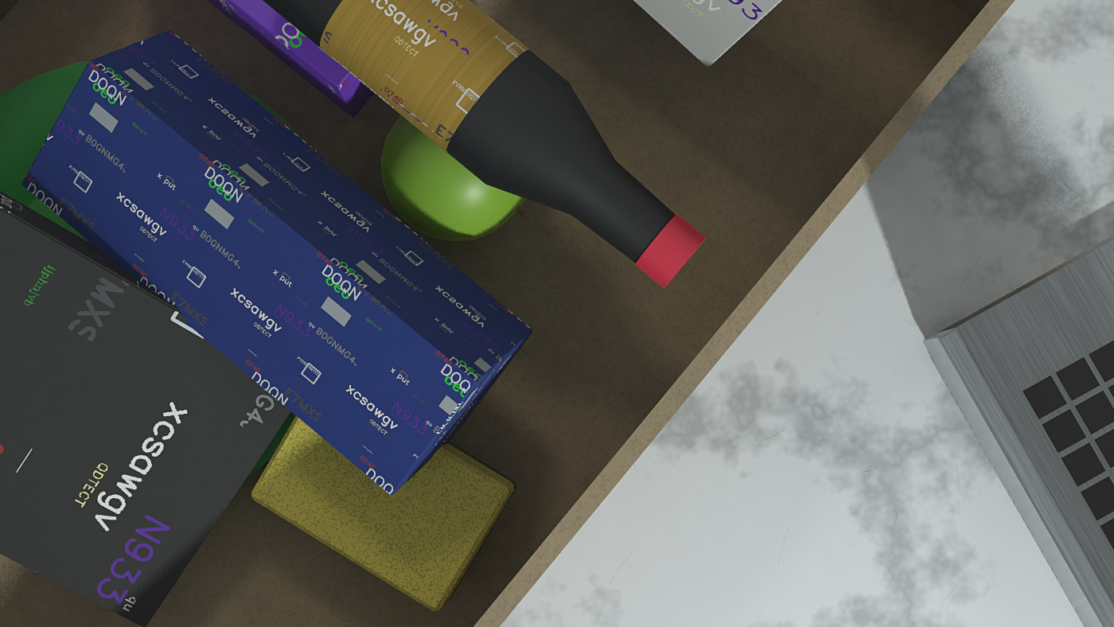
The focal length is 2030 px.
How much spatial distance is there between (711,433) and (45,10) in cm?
40.2

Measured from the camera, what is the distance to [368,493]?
3.160ft

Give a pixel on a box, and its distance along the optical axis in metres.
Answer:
(274, 255), 0.907 metres

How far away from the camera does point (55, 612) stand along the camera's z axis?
100.4 centimetres

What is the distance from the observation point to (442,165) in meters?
0.949

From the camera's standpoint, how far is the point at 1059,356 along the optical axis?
1008 millimetres

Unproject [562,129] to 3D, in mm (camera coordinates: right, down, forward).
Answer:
(2, -82, 900)

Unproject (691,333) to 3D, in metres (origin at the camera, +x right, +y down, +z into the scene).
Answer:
(0.068, 0.010, 1.018)

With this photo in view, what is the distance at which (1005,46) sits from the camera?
40.80 inches

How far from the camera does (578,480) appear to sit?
1.011m

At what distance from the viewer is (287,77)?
1032mm

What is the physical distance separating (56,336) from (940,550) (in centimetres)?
44.2

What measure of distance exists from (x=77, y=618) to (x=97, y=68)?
11.02 inches

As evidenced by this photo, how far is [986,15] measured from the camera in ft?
3.004

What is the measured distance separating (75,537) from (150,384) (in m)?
0.083

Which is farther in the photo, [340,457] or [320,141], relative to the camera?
[320,141]
